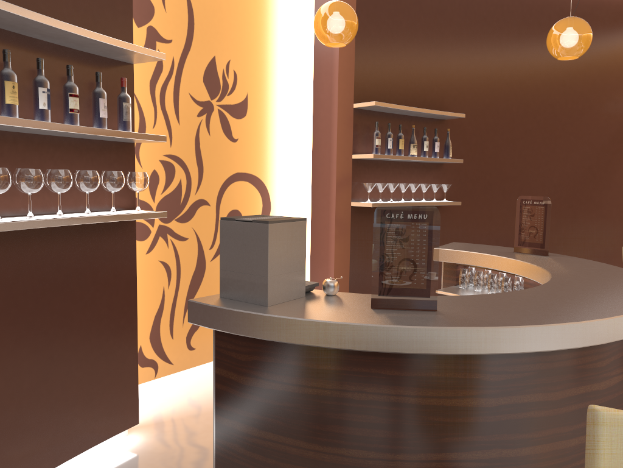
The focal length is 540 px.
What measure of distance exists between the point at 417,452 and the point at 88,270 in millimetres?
1937

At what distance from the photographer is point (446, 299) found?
2.32 meters

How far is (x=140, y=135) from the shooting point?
9.33 ft

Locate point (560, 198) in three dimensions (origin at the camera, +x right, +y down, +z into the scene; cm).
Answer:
(294, -41, 637)

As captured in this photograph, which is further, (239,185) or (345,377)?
(239,185)

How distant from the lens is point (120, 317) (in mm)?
3126

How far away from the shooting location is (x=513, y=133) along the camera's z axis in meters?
6.03

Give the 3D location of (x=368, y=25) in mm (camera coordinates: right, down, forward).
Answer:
(514, -1856, 4820)

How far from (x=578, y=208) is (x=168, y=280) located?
489 centimetres

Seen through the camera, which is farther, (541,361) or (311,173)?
(311,173)

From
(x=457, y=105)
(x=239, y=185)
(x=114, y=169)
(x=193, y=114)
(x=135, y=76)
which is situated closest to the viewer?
(x=114, y=169)

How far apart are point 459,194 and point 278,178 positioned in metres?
1.97

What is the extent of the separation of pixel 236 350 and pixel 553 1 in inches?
229

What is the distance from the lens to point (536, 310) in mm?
2153

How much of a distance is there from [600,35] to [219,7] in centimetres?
454

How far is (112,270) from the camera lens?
306 cm

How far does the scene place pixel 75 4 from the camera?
2.73 m

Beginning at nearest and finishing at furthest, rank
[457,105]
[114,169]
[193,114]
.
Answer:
[114,169], [193,114], [457,105]

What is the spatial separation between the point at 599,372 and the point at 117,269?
2.47 meters

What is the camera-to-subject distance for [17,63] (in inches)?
97.1

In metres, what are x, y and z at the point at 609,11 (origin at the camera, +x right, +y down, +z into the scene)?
(3.48, -2.60, 6.31)

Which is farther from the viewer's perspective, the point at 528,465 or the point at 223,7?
the point at 223,7

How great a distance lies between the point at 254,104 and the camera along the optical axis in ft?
16.0
